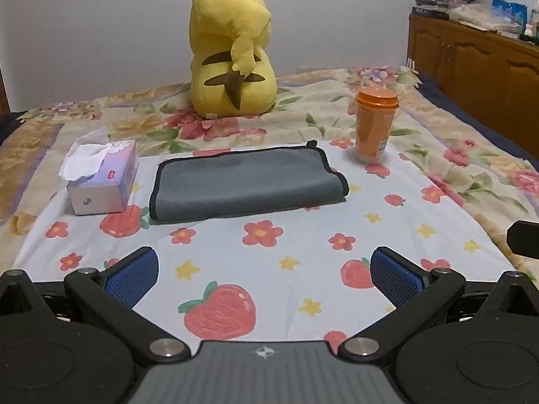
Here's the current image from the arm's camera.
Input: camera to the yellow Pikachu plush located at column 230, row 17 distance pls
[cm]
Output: 72.3
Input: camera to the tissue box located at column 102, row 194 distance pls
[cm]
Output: 45.7
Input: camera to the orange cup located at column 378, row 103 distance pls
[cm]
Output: 54.9
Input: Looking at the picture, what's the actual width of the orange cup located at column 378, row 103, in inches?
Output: 2.6
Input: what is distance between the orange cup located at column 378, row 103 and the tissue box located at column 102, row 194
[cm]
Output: 48.1
